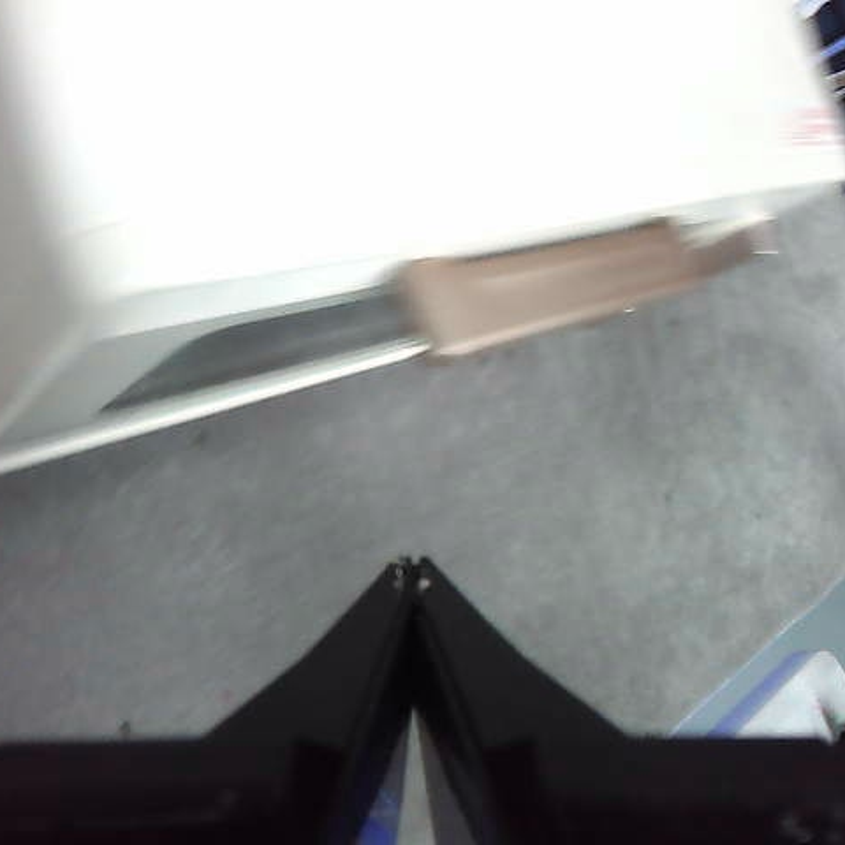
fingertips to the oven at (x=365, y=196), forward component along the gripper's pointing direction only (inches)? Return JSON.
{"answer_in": 3.2}

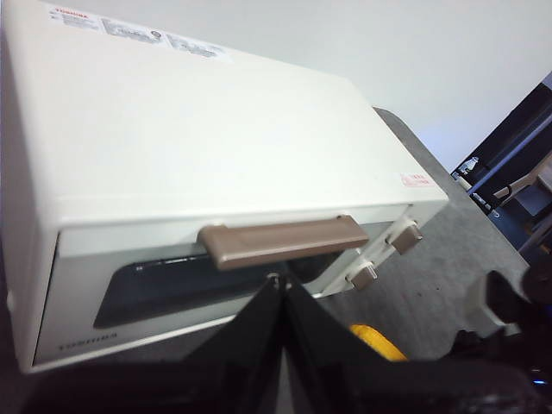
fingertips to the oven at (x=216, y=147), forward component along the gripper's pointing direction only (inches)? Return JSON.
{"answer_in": 6.5}

